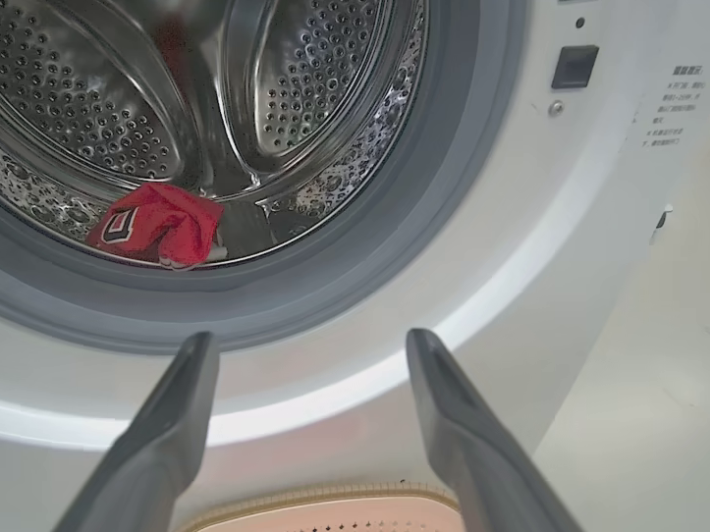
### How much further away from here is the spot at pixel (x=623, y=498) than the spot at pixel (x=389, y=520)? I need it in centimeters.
14.2 cm.

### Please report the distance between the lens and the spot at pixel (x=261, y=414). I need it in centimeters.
32.8 cm.

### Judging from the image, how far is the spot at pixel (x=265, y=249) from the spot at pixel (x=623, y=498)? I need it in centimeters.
47.4 cm.

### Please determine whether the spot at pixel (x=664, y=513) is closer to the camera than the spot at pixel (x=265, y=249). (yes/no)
No.

